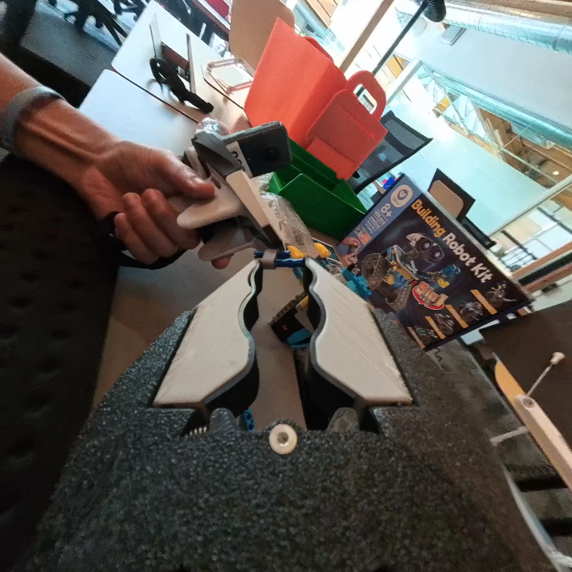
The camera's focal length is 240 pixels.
What is the true 3D distance from the surface at (360, 179) to the surface at (123, 151)?
3.9 ft.

What is the true 3D distance from the surface at (571, 217) to the surface at (492, 16)?
10.6 ft.

What is the true 3D distance from the surface at (395, 108) to the surface at (334, 308)?
21.2 ft.

Which one's further back, the surface at (571, 217) or the surface at (123, 151)?
The surface at (571, 217).

Is the surface at (492, 16) less than 20 ft out from the lens?
Yes.

Would the surface at (334, 308) be more than 0.2 ft from the camera in this shot?
Yes.

So how far away from us is the surface at (360, 179) in this picture?
3.9 ft.

